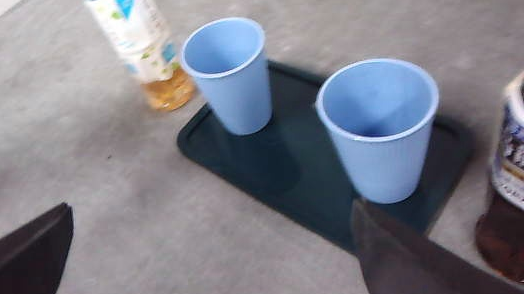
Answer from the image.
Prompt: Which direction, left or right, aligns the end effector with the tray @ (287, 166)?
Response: right

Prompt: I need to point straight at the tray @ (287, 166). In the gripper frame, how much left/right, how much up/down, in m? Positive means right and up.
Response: (0.074, -0.142)

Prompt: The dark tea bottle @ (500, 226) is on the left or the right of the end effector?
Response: right

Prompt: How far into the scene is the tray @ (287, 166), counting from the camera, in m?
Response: 0.441

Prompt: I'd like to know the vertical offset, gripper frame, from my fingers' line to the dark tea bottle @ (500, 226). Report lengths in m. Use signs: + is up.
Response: -0.107

